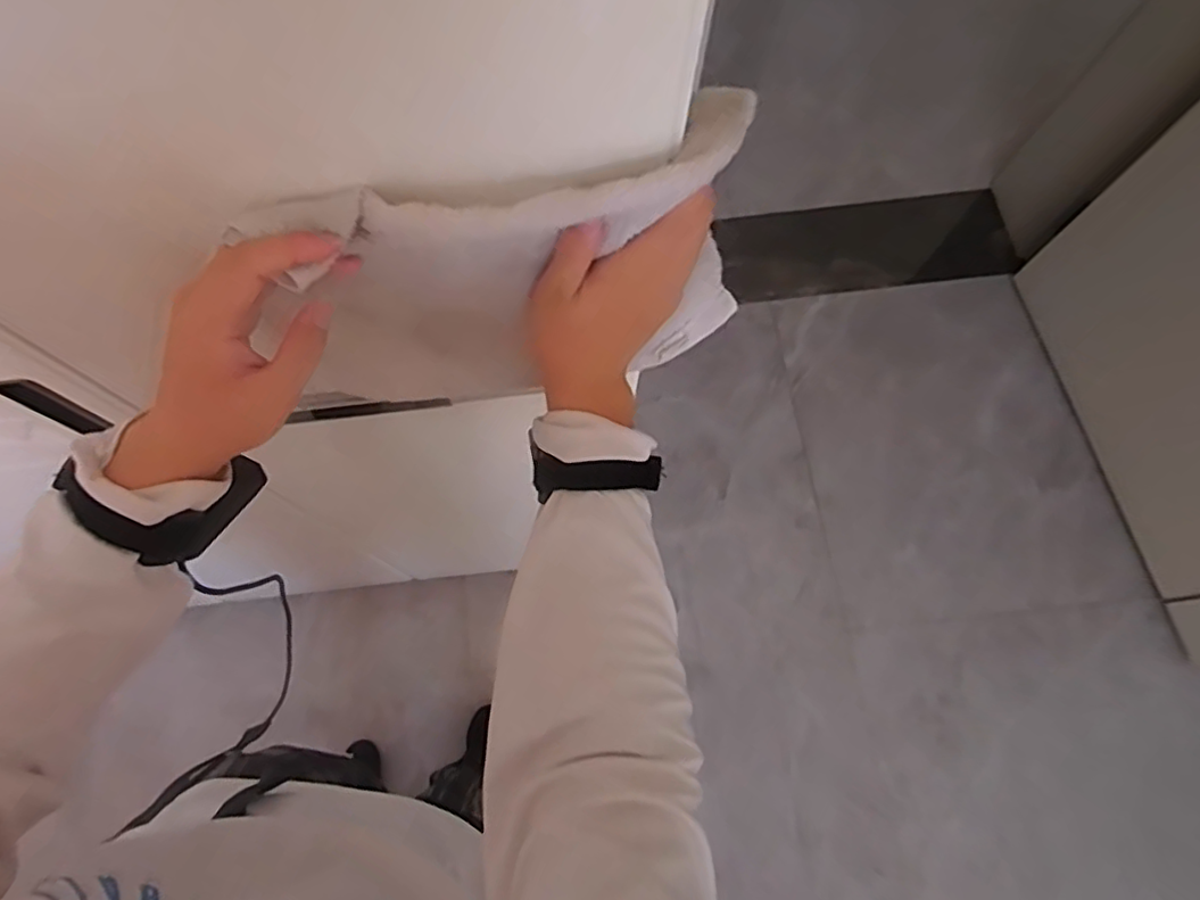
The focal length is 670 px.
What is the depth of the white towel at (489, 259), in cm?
42.0
